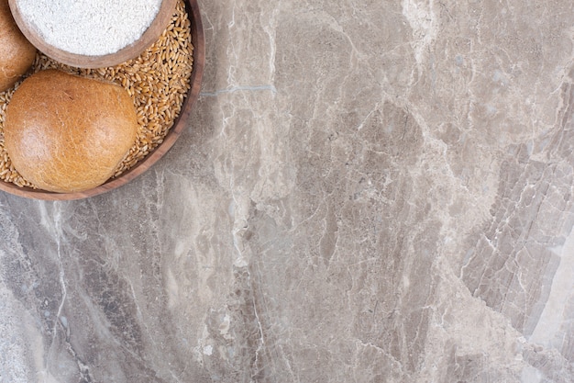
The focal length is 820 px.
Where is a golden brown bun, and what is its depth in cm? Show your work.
Location: (68, 130)
Edge pixels: (4, 134), (137, 126)
Size in pixels = sqrt((137 - 4)^2 + (134 - 126)^2) = 133 px
Real size: about 7.9 cm
Depth = focal length * real size / size in pixels = 820 * 7.9 / 133 = 48.7 cm
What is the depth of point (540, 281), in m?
0.57
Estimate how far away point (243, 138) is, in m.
0.56
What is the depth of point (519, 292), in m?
0.57
